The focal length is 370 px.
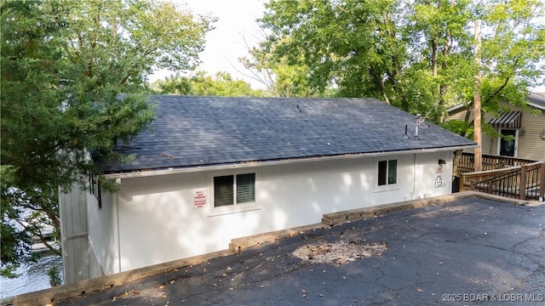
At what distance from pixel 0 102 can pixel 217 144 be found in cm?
445

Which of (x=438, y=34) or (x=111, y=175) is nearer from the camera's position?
(x=111, y=175)

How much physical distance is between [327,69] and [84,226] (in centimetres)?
1336

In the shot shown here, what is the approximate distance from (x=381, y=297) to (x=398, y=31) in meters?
14.7

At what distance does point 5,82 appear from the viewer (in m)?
4.50

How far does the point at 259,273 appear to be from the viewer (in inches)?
237

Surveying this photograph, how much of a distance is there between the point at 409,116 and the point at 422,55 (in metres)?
5.76

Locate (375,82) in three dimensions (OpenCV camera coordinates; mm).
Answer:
(5408, -3716, 19078)

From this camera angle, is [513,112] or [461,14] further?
[513,112]

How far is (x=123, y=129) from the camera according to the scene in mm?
5656

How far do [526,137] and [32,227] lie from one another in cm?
2409

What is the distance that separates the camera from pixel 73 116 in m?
5.09

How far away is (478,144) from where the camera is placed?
13703 mm

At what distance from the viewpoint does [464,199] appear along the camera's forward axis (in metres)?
11.0

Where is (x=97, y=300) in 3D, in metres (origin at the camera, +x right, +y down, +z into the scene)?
(-2.55, 2.16, 5.33)

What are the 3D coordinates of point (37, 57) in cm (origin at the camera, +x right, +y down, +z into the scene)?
(-338, -138, 526)

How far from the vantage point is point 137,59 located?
16.9 meters

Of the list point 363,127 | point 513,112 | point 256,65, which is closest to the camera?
point 363,127

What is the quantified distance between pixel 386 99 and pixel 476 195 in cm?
857

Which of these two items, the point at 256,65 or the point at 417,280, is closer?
the point at 417,280

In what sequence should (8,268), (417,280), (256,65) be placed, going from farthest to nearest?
1. (256,65)
2. (8,268)
3. (417,280)

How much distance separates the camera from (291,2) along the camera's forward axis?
17.3 meters

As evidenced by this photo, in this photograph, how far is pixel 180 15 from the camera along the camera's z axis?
20891 mm
